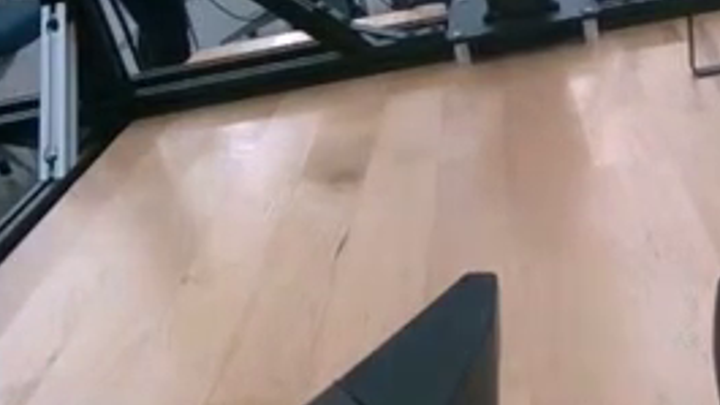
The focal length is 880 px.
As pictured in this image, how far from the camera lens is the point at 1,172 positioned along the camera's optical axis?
2.784ft

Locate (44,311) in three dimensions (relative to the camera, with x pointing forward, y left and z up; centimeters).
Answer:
(54.3, 17.4, -6.1)

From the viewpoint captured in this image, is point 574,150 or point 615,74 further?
point 615,74

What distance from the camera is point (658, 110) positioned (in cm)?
55.3

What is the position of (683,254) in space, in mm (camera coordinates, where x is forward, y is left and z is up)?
(404, -154, -25)

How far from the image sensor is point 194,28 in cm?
93.3

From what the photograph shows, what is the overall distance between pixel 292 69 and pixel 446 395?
2.448 feet

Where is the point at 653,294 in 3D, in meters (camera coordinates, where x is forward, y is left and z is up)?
(0.383, -0.132, -0.042)

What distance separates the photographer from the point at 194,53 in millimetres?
934

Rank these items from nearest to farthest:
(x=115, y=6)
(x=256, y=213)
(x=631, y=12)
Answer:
(x=256, y=213)
(x=631, y=12)
(x=115, y=6)

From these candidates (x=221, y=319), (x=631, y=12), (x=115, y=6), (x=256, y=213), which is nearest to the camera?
(x=221, y=319)

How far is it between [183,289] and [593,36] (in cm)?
39.0

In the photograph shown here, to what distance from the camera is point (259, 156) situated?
671 millimetres

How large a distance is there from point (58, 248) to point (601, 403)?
0.41 metres

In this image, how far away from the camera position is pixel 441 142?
1.966 feet

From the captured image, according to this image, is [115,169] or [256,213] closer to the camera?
[256,213]

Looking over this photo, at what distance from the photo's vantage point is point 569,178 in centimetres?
50.4

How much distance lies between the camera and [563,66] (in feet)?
2.20

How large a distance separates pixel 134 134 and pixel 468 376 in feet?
2.48

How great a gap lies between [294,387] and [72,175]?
1.399 feet

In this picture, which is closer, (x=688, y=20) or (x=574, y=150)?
(x=574, y=150)

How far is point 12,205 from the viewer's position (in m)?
0.78

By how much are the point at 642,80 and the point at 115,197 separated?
15.19 inches
